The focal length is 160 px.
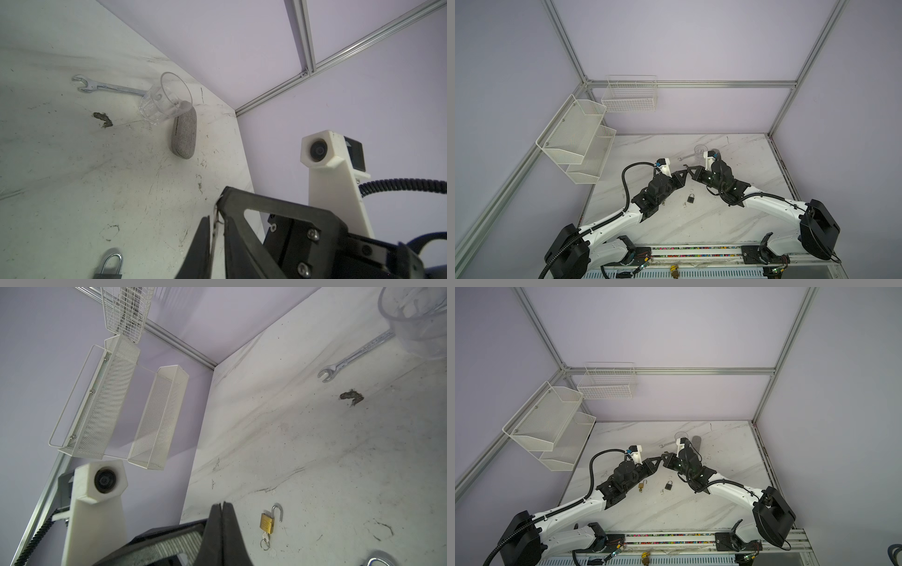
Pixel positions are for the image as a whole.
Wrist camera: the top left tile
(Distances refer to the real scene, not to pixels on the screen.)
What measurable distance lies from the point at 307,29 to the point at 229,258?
24.91 inches

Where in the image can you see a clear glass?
[166,99]

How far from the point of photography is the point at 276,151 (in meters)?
0.72

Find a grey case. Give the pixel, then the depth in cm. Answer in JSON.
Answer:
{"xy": [185, 135], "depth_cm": 37.8}

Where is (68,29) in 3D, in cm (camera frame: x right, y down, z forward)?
(-26.7, -17.7, 27.7)

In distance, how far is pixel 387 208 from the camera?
1.655 feet

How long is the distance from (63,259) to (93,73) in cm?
26.8

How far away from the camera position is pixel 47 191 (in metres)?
0.19

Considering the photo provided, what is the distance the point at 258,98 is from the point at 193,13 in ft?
1.58

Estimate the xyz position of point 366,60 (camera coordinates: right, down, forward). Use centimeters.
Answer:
(56.2, -27.4, 60.2)

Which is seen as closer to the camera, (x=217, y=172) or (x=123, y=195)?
(x=123, y=195)

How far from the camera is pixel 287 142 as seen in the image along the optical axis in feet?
2.31

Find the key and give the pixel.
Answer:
(214, 231)

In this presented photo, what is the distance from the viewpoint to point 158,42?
1.557ft

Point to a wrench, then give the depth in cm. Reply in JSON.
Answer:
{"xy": [106, 85], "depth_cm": 29.6}

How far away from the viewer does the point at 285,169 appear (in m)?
0.68

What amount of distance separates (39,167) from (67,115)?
0.257 ft

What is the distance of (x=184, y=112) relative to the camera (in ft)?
1.08

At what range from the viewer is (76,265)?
0.616 ft

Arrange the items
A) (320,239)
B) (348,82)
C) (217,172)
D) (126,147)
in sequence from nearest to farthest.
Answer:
(320,239) → (126,147) → (217,172) → (348,82)

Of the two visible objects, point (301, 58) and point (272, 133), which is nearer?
point (301, 58)
